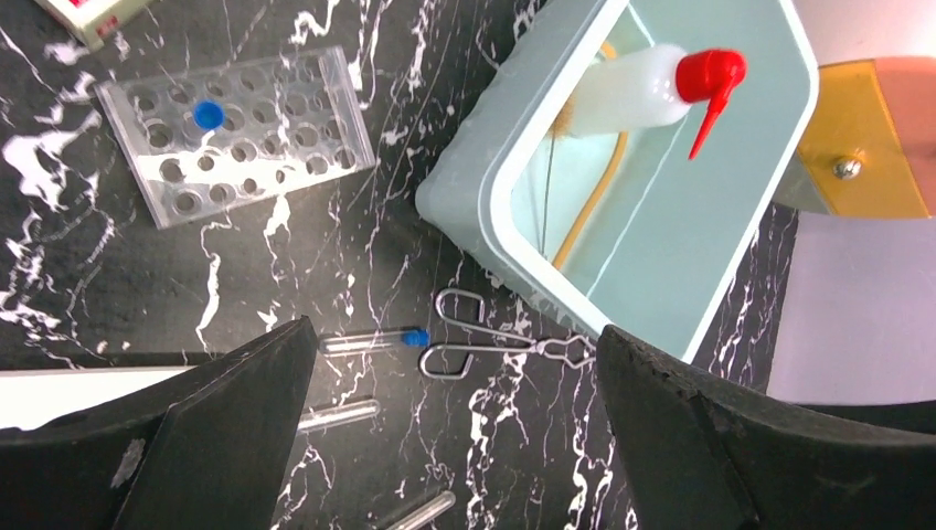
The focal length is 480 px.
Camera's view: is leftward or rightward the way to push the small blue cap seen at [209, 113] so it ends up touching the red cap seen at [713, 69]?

rightward

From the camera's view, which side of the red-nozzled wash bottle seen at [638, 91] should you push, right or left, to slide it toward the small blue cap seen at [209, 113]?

right

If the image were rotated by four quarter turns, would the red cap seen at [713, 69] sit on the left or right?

right

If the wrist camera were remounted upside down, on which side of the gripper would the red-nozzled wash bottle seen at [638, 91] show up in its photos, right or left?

left

